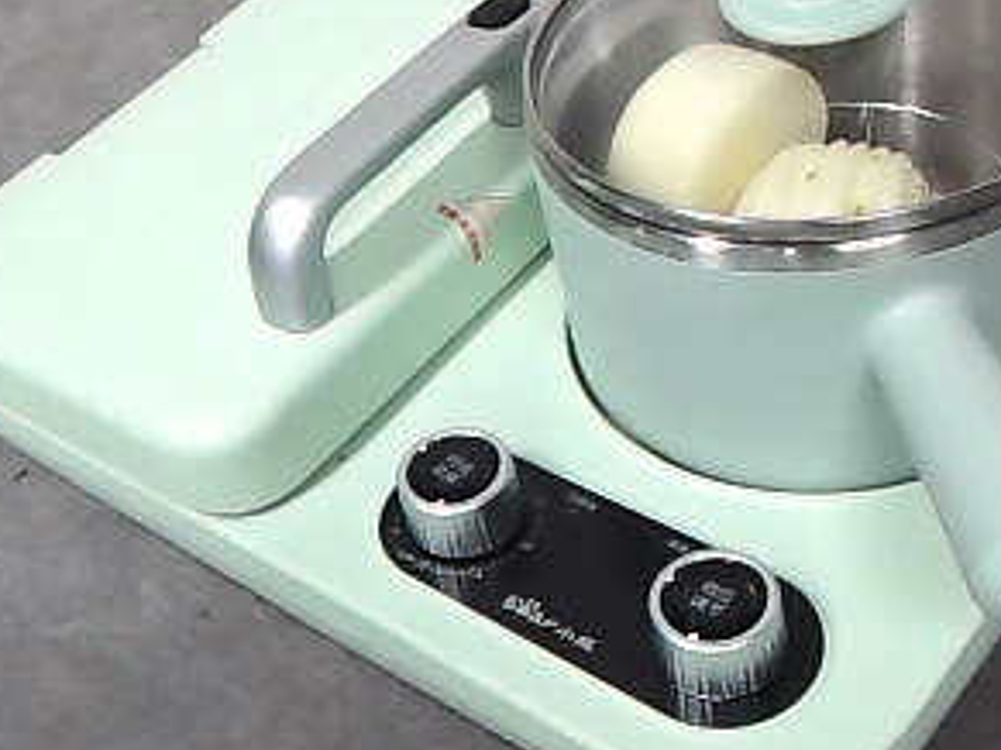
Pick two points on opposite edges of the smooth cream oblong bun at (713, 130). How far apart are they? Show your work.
Physical span ≈ 4.2 cm
Opposite edges: (662, 63), (750, 178)
Span in the image = √((750 − 662)² + (178 − 63)²) = 145 px
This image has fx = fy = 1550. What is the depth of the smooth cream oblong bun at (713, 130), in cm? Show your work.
Depth = focal length × physical span / span in the image = 1550 × 4.2 / 145 = 44.9 cm
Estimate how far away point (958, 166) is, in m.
0.425
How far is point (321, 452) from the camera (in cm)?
45.8
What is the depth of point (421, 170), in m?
0.472
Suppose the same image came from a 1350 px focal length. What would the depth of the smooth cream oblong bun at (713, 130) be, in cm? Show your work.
Depth = focal length × physical span / span in the image = 1350 × 4.2 / 145 = 39.1 cm
